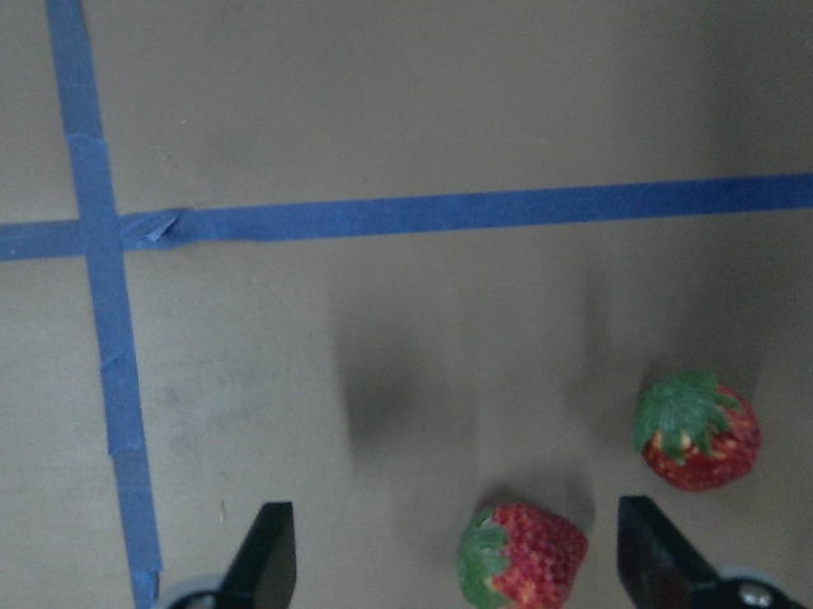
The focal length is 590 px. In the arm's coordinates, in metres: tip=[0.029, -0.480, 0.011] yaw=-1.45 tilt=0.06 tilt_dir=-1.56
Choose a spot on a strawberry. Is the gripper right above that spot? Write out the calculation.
Strawberry: at (699, 437)
Going straight down, the gripper lands at: (445, 490)
Gap right in the image ≈ 0.061 m
Gap up in the image ≈ 0.024 m
Image right, in the arm's axes = (cos(yaw), sin(yaw)) = (cos(-1.45), sin(-1.45)) = (0.121, -0.993)
Image up, in the arm's axes = (-sin(yaw), cos(yaw)) = (0.993, 0.121)
Move = gap right × image right + gap up × image up = 0.061 × (0.121, -0.993) + 0.024 × (0.993, 0.121) = (0.031, -0.058) m
Target = tip + move = (0.029, -0.480) + (0.031, -0.058) = (0.060, -0.538) m
Distance to move = √(0.031² + (-0.058)²) = 0.066 m
Lined up (within 0.02 m)? 0.066 ≥ 0.02, so no
